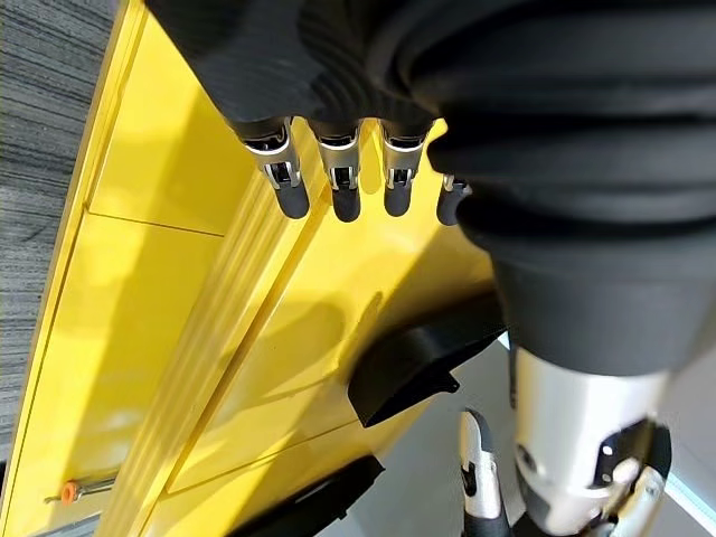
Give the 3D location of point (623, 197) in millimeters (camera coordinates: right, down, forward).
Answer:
(35, -13, 47)

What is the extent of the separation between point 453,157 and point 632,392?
0.059 meters

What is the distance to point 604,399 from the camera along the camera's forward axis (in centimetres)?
7.3

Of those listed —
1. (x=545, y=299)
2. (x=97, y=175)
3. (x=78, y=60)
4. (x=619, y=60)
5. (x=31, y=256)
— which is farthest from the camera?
(x=31, y=256)

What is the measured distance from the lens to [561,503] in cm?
9.9

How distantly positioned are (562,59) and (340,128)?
7.4 cm

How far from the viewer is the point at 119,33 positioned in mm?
373

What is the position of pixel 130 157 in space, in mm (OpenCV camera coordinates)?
(-287, -163, 430)

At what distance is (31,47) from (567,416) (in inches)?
29.30

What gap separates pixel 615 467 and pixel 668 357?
0.132ft

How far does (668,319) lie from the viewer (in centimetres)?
5.8

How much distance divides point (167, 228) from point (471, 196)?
0.518 meters

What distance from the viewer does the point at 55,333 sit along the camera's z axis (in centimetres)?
45.2

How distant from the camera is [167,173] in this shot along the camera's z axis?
18.41 inches

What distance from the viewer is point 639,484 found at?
0.554 ft

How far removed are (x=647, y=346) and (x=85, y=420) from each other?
0.747m

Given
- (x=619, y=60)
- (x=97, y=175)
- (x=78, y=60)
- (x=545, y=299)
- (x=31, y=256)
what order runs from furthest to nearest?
(x=31, y=256), (x=78, y=60), (x=97, y=175), (x=545, y=299), (x=619, y=60)

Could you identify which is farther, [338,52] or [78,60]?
[78,60]

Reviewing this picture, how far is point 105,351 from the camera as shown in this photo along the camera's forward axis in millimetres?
518

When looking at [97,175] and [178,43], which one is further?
[97,175]

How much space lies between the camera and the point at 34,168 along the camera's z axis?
55.5cm

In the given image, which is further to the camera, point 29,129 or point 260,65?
point 29,129

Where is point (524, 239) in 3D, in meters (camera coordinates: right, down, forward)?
(0.026, -0.008, 0.057)
